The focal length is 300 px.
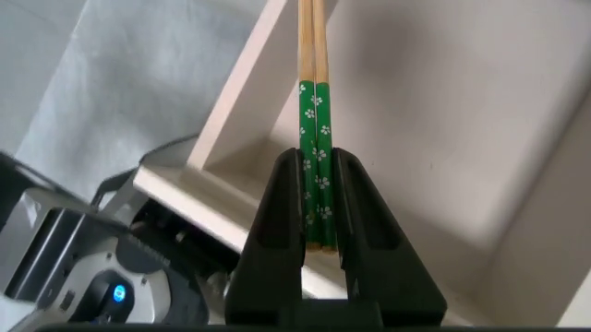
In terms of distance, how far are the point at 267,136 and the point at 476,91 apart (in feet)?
0.885

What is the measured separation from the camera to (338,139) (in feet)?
1.374

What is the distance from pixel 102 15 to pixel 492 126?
3.616ft

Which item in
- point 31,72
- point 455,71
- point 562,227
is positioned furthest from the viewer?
point 31,72

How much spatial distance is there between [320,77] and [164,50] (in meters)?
0.884

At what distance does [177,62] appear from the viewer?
2.858ft

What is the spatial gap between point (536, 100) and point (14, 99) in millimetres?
1286

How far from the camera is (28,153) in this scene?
103.8cm

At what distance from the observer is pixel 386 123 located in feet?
1.331

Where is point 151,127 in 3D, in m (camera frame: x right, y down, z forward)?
(-0.422, -0.114, 0.892)

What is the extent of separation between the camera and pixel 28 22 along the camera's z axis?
849 millimetres

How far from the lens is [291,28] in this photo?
311 mm

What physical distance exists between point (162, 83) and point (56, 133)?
447 millimetres

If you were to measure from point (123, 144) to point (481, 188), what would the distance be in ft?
3.102

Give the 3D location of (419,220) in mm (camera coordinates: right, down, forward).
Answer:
(167, 73, 401)

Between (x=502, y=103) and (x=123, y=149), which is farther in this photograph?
(x=123, y=149)

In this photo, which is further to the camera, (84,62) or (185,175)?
(84,62)

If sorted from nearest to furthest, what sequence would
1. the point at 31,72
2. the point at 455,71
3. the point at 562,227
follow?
the point at 562,227
the point at 455,71
the point at 31,72

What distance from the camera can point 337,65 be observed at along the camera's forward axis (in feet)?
1.359

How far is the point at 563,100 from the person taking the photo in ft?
1.136

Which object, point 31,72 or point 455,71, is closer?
point 455,71

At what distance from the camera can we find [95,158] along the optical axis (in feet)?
3.155

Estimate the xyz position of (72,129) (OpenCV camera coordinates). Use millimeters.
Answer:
(-729, -120, 984)
